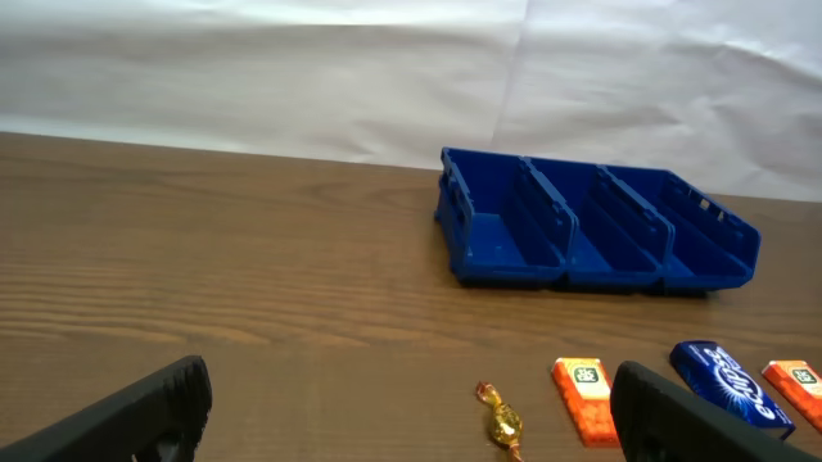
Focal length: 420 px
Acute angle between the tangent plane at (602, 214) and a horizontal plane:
86 degrees
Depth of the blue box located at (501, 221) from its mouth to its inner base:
0.077m
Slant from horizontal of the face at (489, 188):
86 degrees
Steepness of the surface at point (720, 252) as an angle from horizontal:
83 degrees
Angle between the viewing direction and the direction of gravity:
58 degrees
